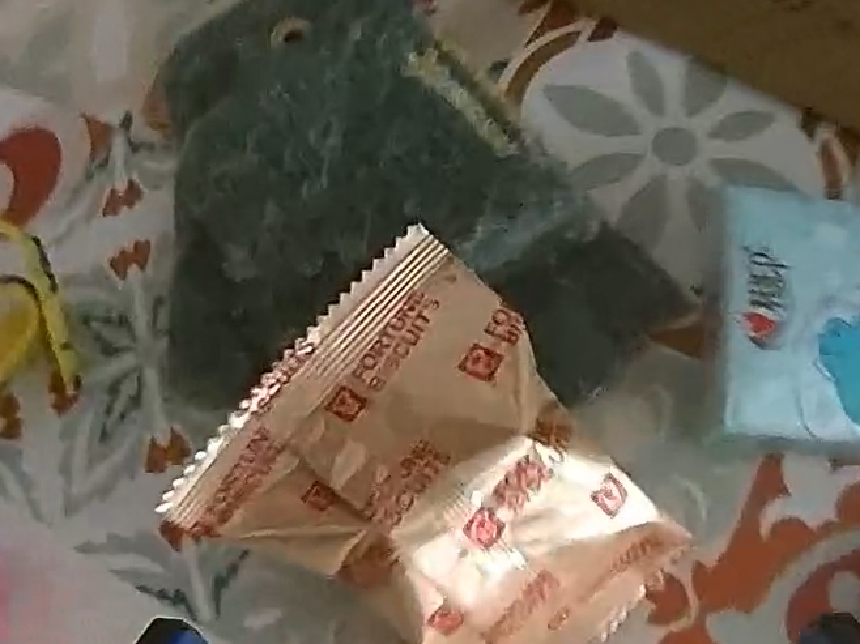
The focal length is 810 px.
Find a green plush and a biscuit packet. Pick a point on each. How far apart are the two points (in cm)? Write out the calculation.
Green plush: at (328, 126), depth ≈ 16.2 cm
Biscuit packet: at (408, 455), depth ≈ 13.2 cm
Offset in the image plane ≈ 7.1 cm
Depth offset = 16.2 - 13.2 = 3.0 cm
Distance = sqrt(offset in the image plane^2 + depth offset^2) = sqrt(7.1^2 + 3.0^2) = 7.7 cm
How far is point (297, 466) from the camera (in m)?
0.135
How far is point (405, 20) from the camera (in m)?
0.168
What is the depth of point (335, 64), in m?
0.163
